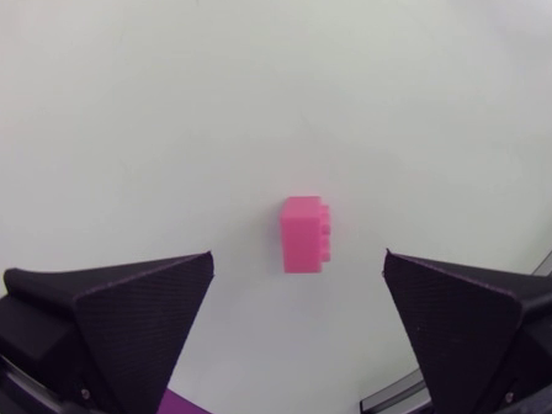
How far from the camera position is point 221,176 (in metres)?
0.163

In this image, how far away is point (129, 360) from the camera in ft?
0.197

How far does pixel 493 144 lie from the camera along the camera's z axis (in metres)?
0.129

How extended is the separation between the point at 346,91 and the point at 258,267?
12.1 cm

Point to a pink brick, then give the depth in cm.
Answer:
(306, 233), 13.2 cm

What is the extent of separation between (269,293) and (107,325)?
14.1cm

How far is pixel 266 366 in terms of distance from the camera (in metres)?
0.217

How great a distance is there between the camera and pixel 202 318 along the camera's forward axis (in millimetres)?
207

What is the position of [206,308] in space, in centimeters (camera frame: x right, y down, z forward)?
(-5.4, 7.9, 20.2)

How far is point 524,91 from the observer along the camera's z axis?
0.112m

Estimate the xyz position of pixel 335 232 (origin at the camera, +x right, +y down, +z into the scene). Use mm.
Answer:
(35, 15, 164)

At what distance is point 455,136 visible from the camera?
13.2 cm

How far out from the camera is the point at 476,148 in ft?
0.434

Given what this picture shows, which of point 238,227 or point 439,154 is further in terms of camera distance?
point 238,227

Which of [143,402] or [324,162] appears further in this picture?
[324,162]

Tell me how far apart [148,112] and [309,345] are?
20.3cm

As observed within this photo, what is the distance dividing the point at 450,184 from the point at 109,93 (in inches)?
9.04

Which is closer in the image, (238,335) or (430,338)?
(430,338)
